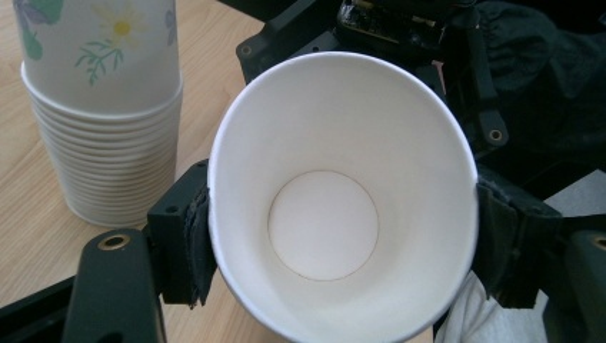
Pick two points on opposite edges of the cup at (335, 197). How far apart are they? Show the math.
True size ≈ 7.0 cm
Endpoints: (210, 197), (476, 197)
Size in the image = 476 − 210 = 266 px
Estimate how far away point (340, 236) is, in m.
0.125
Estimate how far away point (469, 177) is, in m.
0.084
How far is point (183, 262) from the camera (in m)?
0.069
